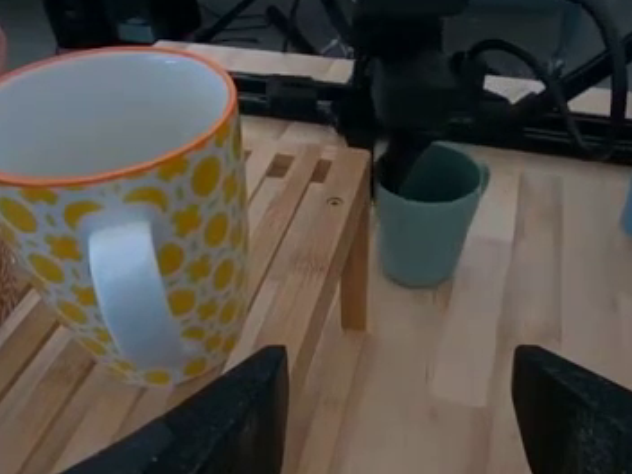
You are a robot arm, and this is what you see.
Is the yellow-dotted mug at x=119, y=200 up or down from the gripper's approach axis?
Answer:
up
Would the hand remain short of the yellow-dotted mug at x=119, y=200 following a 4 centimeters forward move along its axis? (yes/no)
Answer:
Yes
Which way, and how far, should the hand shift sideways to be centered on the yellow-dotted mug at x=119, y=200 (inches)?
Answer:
left: 2.9
